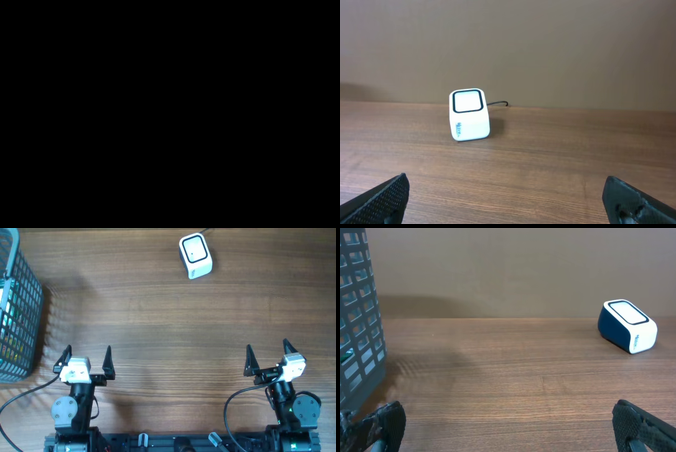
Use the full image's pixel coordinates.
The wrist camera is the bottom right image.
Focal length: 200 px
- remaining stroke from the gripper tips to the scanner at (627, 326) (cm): 33
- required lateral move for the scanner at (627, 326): right
